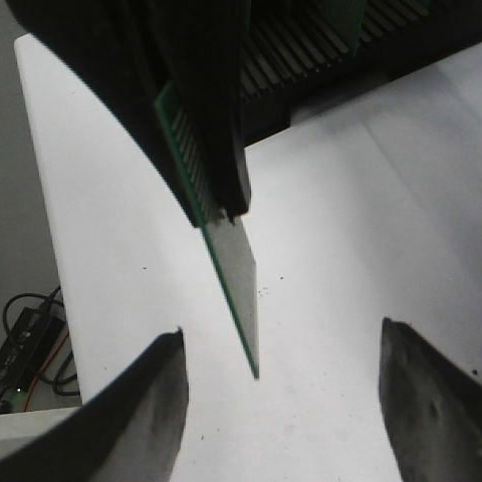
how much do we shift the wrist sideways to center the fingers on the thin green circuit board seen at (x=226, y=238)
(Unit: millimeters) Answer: Should be 17 mm to the left.
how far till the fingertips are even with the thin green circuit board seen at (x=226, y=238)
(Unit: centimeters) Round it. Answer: 3 cm or so.
